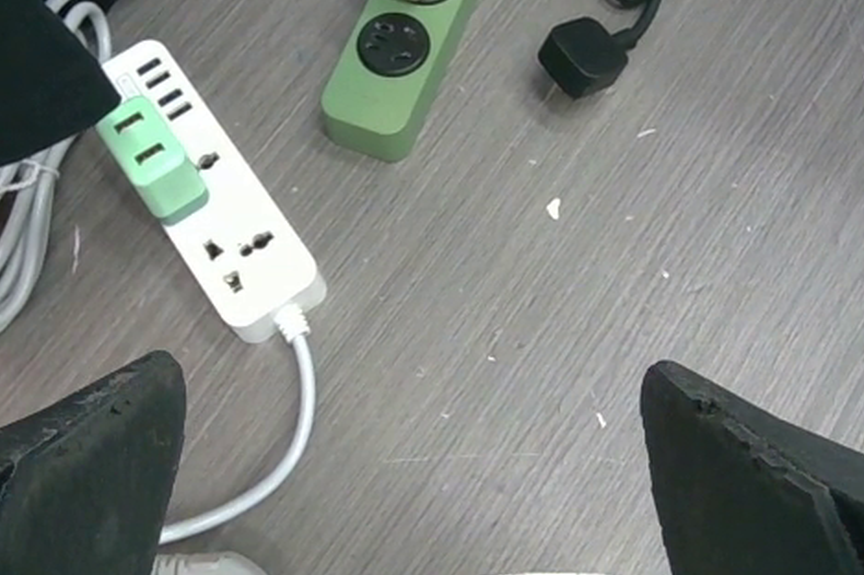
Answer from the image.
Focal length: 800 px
Which way, right or left in the image, would the white power strip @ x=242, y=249 be shoved if the plug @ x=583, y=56 were pushed straight into it?
[A] left
[B] right
Answer: A
Suppose a gust pushed the white power strip rightward in the camera's view. Would that bring it nearer to the plug side to side?
[A] no
[B] yes
Answer: B
If the gripper ignored the item closer to the image's top edge, which of the white power strip or the plug would it pick?
[A] the plug
[B] the white power strip
Answer: B
